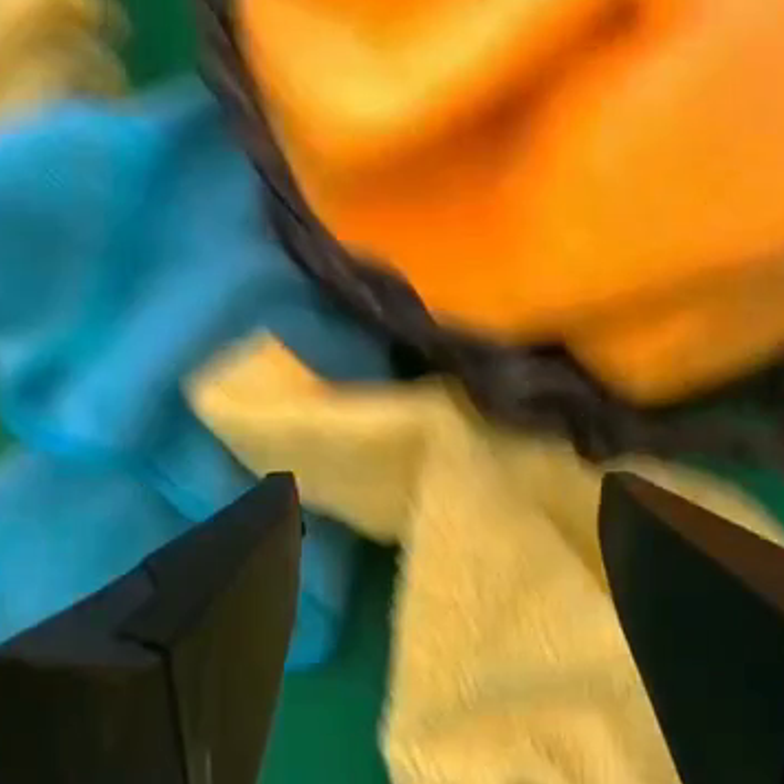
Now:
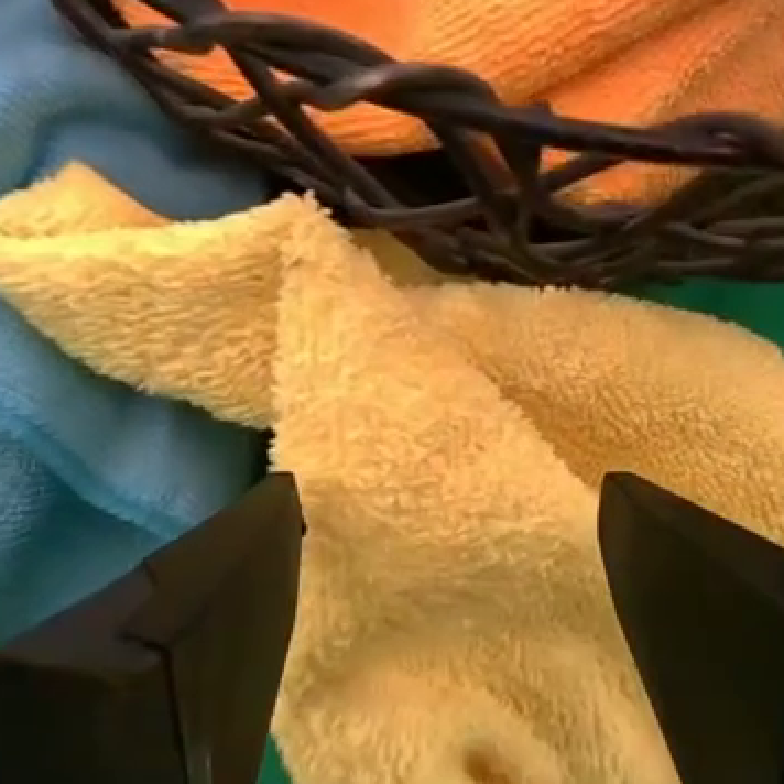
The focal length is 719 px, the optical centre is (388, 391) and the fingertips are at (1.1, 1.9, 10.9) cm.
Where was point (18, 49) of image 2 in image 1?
[231, 246]
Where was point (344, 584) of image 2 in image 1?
[448, 669]
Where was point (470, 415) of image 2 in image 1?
[543, 558]
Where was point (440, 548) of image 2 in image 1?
[513, 649]
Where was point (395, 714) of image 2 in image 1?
[473, 758]
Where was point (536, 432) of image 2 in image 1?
[582, 565]
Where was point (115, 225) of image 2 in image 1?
[304, 396]
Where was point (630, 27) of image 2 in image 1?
[676, 288]
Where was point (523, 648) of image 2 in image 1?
[558, 716]
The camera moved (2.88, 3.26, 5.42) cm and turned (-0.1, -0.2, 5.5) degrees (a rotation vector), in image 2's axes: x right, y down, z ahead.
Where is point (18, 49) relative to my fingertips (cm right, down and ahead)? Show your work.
Same point in image 1: (231, 246)
Lens distortion: small
Without the rotation = (231, 246) rotated by (0.1, 0.2, -5.5) degrees = (220, 260)
Disparity in y = 260 − 49 = 211 px
Pixels from centre = 260 − 391 = -131 px
Depth = (focal length × move down − pixels from centre × move ahead) ÷ disparity = (719 × 3.26 − (-131) × 5.42) ÷ 211 = (2343.94 − (-710.02)) ÷ 211 = 3053.96 ÷ 211 = 14.5 cm
Right of the camera ≈ -7.6 cm
Down from the camera ≈ -7.0 cm
From the fingertips = (right, down, depth) − fingertips = (-7.6, -7.0, 14.5) − (1.1, 1.9, 10.9) = (-8.7, -8.9, 3.6) cm
Between the fingers? no
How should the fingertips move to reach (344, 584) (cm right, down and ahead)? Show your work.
Same point in image 1: (448, 669)
Lens distortion: small
Without the rotation = (448, 669) rotated by (0.1, 0.2, -5.5) degrees = (477, 661)
Disparity in x = 477 − 344 = 133 px
Pixels from centre = 477 − 388 = 89 px
Depth = (focal length × move right − pixels from centre × move ahead) ÷ disparity = (719 × 2.88 − 89 × 5.42) ÷ 133 = (2070.72 − 482.38) ÷ 133 = 1588.34 ÷ 133 = 11.9 cm
Right of the camera = (x − centre x) × depth ÷ focal length = (344 − 388) × 11.9 ÷ 719 = -0.7 cm
Down from the camera = (y − centre y) × depth ÷ focal length = (584 − 391) × 11.9 ÷ 719 = 3.2 cm
From the fingertips = (right, down, depth) − fingertips = (-0.7, 3.2, 11.9) − (1.1, 1.9, 10.9) = (-1.8, 1.3, 1.0) cm
Between the fingers? maybe
